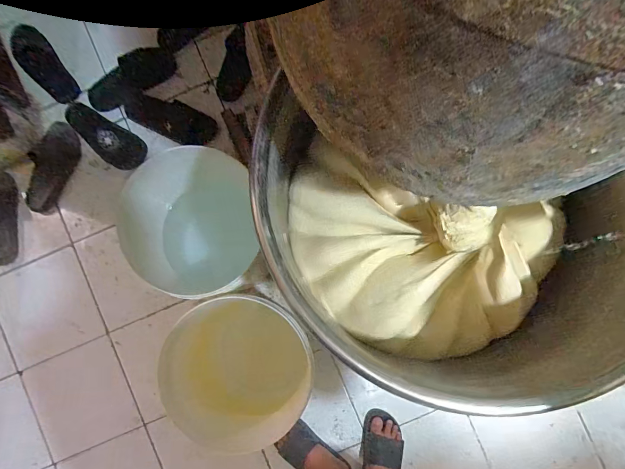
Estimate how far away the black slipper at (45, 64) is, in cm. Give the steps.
Edges: (14, 27), (71, 102)
True size across the view ≈ 26.1 cm
Size in the image = √((71 - 14)² + (102 - 27)²) = 94 px
Focal length ≈ 350 px
Distance = focal length · true size / size in the image = 350 · 26.1 / 94 = 97.2 cm
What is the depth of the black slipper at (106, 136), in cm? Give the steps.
Edges: (65, 113), (144, 161)
True size across the view ≈ 25.7 cm
Size in the image = √((144 - 65)² + (161 - 113)²) = 92 px
Distance = focal length · true size / size in the image = 350 · 25.7 / 92 = 97.8 cm
